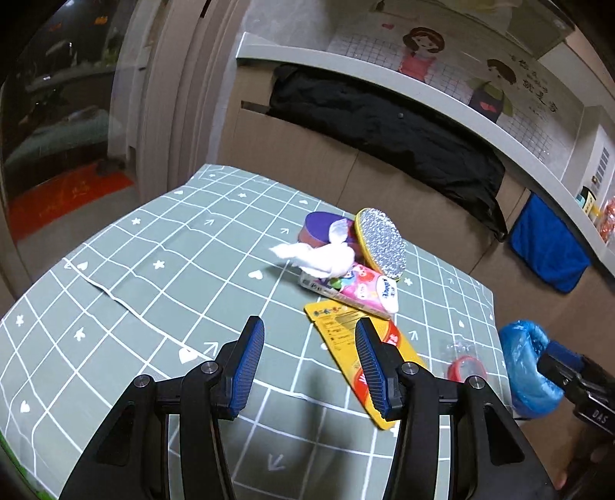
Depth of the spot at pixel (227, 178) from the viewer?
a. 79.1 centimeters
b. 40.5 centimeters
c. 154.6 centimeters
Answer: b
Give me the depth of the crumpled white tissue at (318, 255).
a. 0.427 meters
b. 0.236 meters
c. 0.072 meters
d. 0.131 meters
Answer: b
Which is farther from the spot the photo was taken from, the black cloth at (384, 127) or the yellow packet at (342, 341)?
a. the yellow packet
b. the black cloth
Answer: b
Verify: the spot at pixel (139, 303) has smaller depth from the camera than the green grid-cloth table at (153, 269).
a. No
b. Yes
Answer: b
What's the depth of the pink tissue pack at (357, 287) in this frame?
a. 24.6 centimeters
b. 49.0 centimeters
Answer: a
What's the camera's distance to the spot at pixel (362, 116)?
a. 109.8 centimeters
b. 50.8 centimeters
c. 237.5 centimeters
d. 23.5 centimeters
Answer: b
